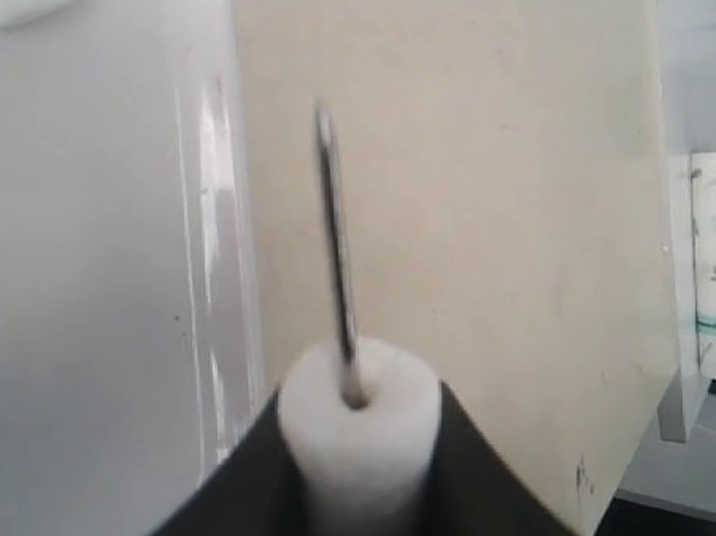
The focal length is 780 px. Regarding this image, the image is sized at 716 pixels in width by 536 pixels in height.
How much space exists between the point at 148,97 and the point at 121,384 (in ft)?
0.253

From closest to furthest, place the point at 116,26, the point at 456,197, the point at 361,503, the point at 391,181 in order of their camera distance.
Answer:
the point at 361,503 < the point at 116,26 < the point at 391,181 < the point at 456,197

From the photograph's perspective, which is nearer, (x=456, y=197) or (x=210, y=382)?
(x=210, y=382)

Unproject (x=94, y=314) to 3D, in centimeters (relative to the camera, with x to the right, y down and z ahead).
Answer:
(-6.6, 1.2, 19.7)

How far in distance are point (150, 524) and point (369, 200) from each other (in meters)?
0.149

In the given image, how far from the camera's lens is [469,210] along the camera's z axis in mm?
389

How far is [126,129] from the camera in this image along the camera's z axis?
0.674 feet

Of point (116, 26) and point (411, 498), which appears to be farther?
point (116, 26)

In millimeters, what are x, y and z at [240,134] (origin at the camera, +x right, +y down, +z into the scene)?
(-37, -42, 242)

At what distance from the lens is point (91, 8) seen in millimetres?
197

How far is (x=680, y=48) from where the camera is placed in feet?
2.746

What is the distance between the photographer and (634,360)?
65.2 centimetres

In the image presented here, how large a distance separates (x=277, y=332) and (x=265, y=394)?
2.1 centimetres

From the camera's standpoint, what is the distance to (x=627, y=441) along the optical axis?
2.048 feet

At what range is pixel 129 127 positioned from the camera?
0.678 ft

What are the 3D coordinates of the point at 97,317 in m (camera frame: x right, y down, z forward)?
(-0.065, 0.012, 0.198)

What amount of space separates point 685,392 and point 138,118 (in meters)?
0.743

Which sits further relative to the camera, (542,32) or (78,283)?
(542,32)

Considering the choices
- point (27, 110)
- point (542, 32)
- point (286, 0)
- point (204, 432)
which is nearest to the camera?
point (27, 110)

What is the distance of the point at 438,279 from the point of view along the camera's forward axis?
0.359 metres

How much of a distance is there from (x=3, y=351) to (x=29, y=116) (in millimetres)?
54

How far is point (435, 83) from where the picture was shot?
0.361 m

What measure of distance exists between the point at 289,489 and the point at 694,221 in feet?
2.744
